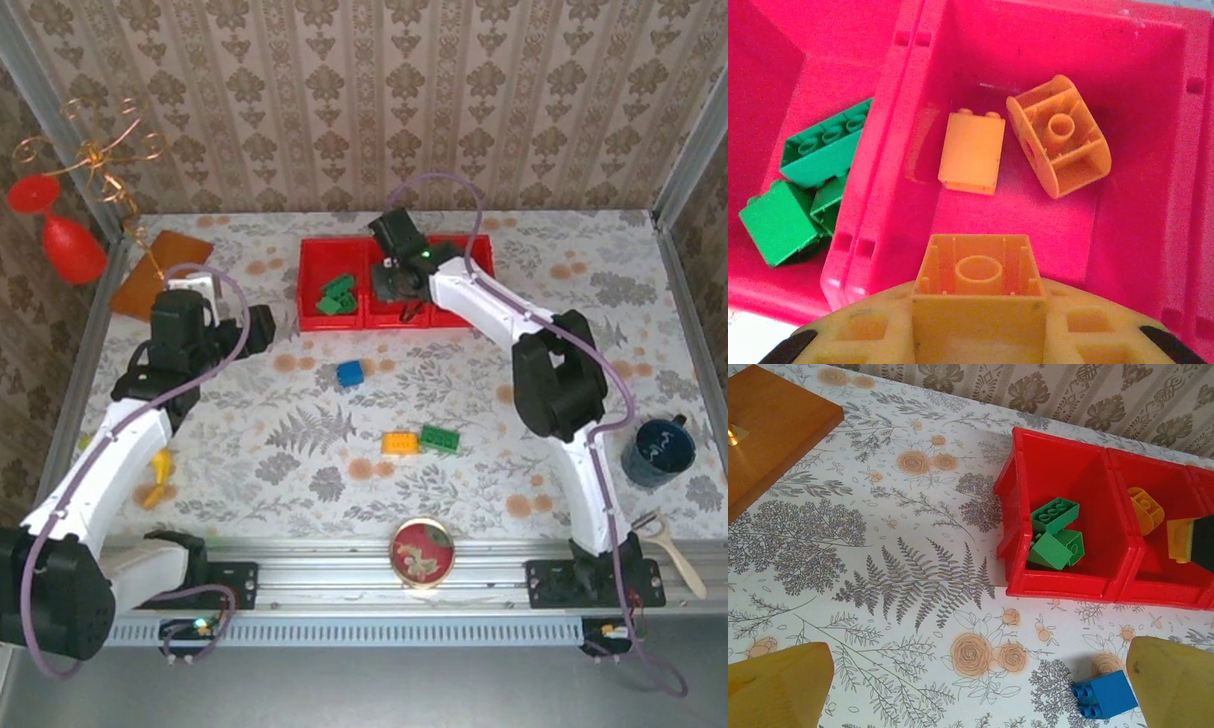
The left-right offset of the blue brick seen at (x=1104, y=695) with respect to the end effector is 4 inches to the right.
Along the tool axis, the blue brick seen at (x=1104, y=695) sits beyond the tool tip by 4 inches.
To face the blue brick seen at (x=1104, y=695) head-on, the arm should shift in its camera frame down.
